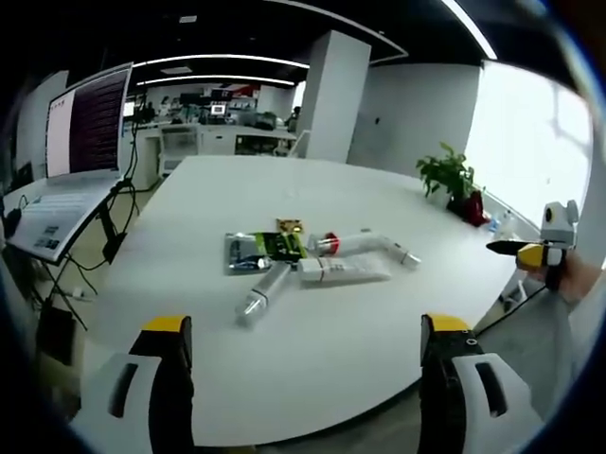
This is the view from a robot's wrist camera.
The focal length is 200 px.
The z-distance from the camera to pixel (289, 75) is 15 ft.
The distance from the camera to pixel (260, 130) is 9 ft.
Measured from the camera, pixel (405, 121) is 8 ft away.
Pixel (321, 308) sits 1 ft from the camera.
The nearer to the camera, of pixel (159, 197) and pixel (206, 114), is pixel (159, 197).
